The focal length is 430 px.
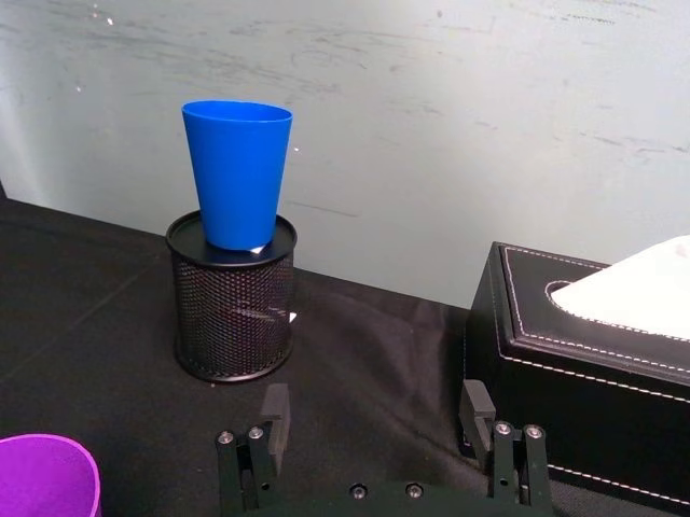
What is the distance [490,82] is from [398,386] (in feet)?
1.394

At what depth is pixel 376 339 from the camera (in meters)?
0.352

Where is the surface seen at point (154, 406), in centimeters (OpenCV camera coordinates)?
(-12.2, 9.5, 27.1)

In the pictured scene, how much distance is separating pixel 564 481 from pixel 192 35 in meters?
0.699

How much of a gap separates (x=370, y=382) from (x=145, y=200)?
66.2 centimetres

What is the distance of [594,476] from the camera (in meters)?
0.251

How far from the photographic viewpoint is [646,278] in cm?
24.6

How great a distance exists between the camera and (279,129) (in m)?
0.233

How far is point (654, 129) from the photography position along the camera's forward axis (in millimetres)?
519

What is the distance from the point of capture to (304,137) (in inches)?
25.63

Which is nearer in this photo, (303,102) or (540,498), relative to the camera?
(540,498)

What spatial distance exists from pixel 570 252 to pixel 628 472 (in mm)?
432

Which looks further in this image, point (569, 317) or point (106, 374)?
point (106, 374)

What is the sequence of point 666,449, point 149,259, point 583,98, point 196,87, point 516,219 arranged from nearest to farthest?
1. point 666,449
2. point 149,259
3. point 583,98
4. point 516,219
5. point 196,87

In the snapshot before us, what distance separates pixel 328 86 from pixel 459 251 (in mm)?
317

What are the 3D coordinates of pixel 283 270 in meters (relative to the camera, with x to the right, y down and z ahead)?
(-0.039, 0.007, 0.274)

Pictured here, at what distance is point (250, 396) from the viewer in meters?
0.287

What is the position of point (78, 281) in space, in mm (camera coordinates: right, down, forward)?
(-236, 20, 373)

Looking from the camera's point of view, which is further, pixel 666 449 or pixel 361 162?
pixel 361 162

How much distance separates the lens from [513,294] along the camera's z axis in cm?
26.4

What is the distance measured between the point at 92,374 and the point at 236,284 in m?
0.129

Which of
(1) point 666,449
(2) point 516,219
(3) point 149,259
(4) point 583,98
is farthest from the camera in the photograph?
(2) point 516,219

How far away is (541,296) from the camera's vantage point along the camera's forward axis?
26.6cm
